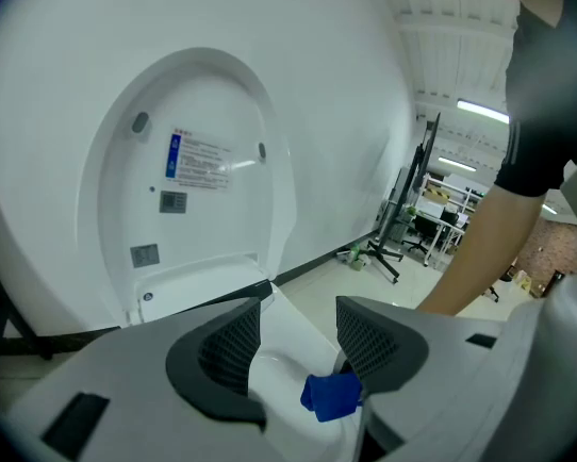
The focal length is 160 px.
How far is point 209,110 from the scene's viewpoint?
0.260 metres

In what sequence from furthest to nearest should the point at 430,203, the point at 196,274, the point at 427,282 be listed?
the point at 430,203 → the point at 427,282 → the point at 196,274

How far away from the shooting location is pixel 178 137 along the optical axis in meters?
0.238

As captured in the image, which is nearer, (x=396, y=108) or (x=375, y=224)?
(x=396, y=108)

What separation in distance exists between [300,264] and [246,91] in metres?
1.042

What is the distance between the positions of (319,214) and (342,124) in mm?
595

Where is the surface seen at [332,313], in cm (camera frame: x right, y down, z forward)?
(29.6, 57.5, 102.3)

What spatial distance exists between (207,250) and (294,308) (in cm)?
27.0

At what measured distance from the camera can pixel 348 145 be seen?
3.131ft

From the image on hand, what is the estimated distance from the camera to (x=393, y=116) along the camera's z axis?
1.358 metres

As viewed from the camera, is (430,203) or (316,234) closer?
(316,234)

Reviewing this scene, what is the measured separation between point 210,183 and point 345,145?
0.944 m

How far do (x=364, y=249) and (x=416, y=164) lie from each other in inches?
50.14

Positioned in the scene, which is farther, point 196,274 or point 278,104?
point 278,104

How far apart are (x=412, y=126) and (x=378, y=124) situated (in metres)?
2.188

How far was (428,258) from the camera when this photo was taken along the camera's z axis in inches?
95.28

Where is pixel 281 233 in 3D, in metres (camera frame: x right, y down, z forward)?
(-0.019, 0.007, 0.430)

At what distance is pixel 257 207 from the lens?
41.2cm

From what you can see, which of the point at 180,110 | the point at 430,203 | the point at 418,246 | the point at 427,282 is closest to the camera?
the point at 180,110

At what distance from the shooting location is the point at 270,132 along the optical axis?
0.356 metres

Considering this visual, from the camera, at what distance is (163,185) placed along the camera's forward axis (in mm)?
246

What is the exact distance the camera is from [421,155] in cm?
131.9

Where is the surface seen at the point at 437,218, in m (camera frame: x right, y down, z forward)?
(2.494, -0.172, 2.071)
